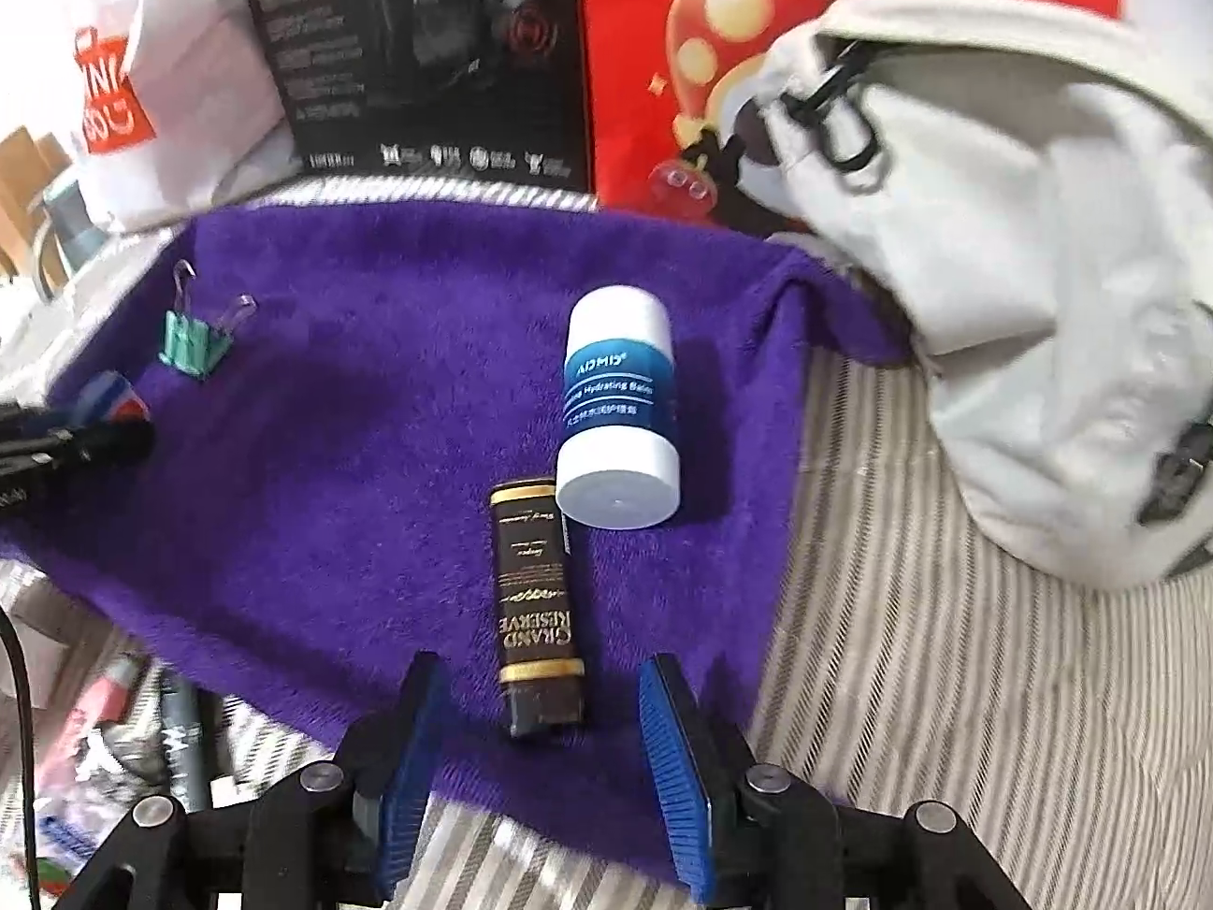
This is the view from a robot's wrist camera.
How wide must the gripper open to fit around the white-and-blue balm stick at 618,410? Use inches. Number only.

1.3

Do you know how wide the dark tube at 539,611 is? Use inches. Number only.

0.9

Which one is less deep in the scene, the purple towel at 347,466 or the white-and-blue balm stick at 618,410?

white-and-blue balm stick

How far from the camera would you say the dark tube at 539,611 is? Use inches. Number only.

6.2

